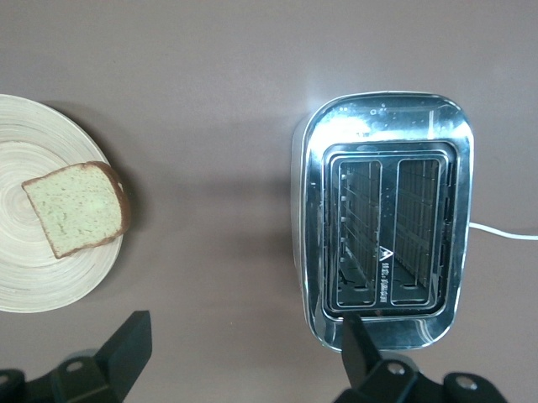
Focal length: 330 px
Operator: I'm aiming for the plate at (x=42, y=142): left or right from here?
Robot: The plate at (x=42, y=142) is positioned to the gripper's left.
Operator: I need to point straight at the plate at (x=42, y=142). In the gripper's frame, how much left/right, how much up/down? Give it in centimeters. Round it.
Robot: The in-plane displacement from the gripper axis to the plate at (x=42, y=142) amounts to 30 cm left and 11 cm up.
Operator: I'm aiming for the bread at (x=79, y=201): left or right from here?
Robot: The bread at (x=79, y=201) is positioned to the gripper's left.
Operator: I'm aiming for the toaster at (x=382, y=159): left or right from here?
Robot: The toaster at (x=382, y=159) is positioned to the gripper's right.
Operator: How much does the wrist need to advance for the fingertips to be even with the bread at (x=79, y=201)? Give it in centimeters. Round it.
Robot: The approach depth from the fingertips to the bread at (x=79, y=201) is about 27 cm.
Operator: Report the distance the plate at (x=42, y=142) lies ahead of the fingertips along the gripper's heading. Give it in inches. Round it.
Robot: The approach depth from the fingertips to the plate at (x=42, y=142) is about 12 in.
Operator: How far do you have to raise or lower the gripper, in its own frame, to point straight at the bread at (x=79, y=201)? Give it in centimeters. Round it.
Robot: The TCP, moving up or down in the gripper's frame to center on the bread at (x=79, y=201), needs to go 3 cm up.
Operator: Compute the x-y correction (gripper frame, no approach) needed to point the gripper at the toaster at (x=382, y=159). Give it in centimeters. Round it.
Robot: To line the gripper up with the toaster at (x=382, y=159) in its own frame, it should move 11 cm right and 8 cm up.
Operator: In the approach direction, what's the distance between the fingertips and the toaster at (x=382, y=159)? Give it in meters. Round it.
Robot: Along where the gripper points, the separation between its tips and the toaster at (x=382, y=159) is 0.13 m.
